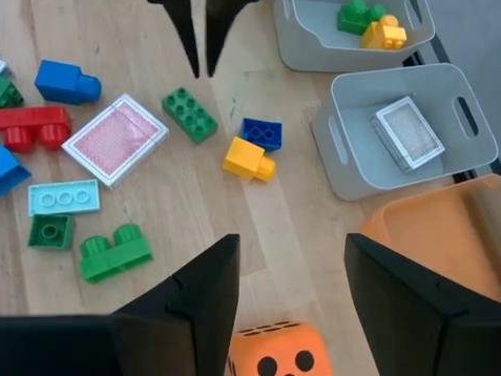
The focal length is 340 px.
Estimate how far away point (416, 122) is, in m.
0.460
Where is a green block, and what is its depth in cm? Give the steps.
Location: (181, 106)
Endpoints: (171, 95), (209, 136)
Size in the image = sqrt((209 - 171)**2 + (136 - 95)**2) = 56 px
Real size ~ 6.4 cm
Distance from the camera = focal length * real size / size in the image = 340 * 6.4 / 56 = 38.9 cm
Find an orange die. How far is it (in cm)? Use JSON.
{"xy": [279, 349], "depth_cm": 28.0}
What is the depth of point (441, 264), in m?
0.428
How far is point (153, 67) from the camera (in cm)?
41.8
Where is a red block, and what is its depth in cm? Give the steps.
Location: (27, 124)
Endpoints: (30, 107), (33, 150)
Size in the image = sqrt((33 - 30)**2 + (150 - 107)**2) = 43 px
Real size ~ 4.4 cm
Distance from the camera = focal length * real size / size in the image = 340 * 4.4 / 43 = 34.8 cm
